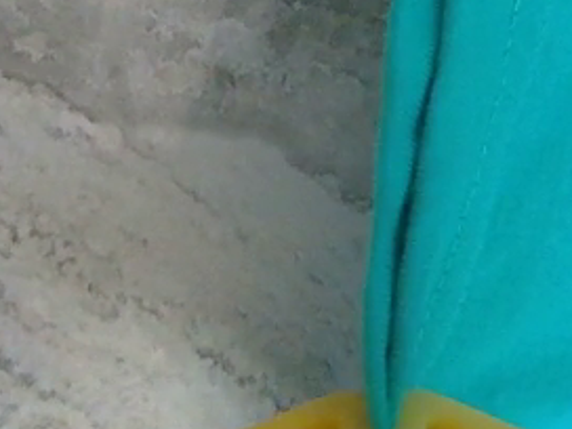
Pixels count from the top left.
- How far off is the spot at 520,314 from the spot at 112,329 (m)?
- 0.061 metres
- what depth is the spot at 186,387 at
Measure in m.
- 0.122 metres
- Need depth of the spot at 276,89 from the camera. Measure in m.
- 0.116 metres
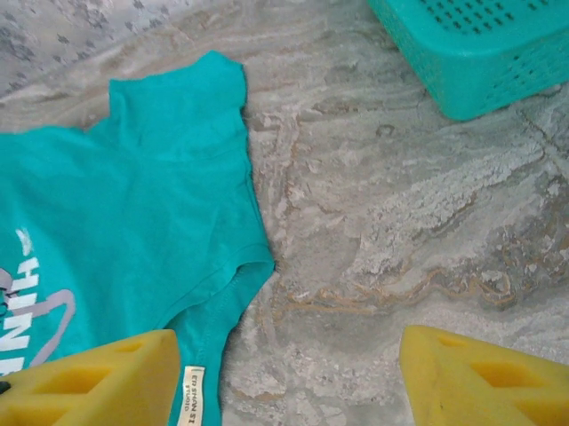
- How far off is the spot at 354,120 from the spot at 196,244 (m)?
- 0.165 metres
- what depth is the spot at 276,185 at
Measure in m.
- 0.284 metres
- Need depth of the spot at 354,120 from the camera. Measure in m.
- 0.289 metres
